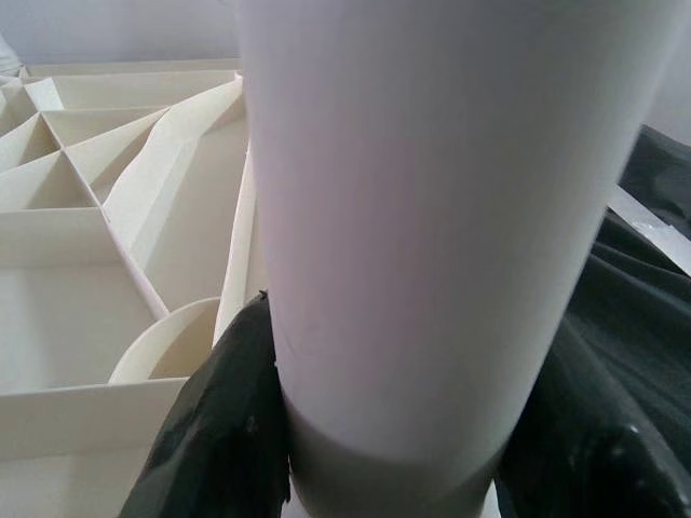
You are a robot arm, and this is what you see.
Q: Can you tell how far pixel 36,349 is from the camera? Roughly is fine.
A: Around 7 inches.
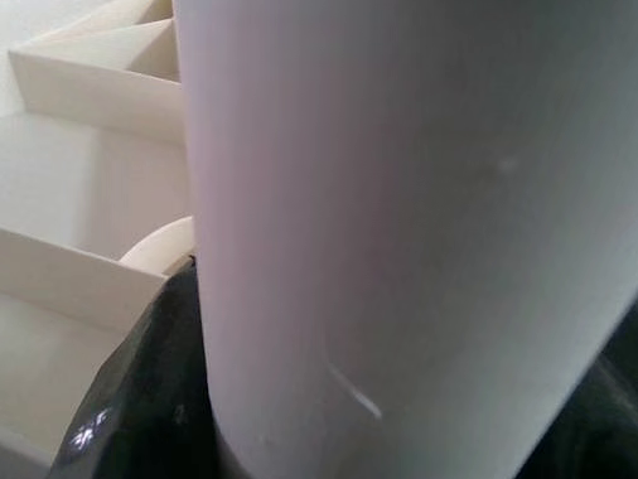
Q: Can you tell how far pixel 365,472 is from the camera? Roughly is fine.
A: Around 2 inches.
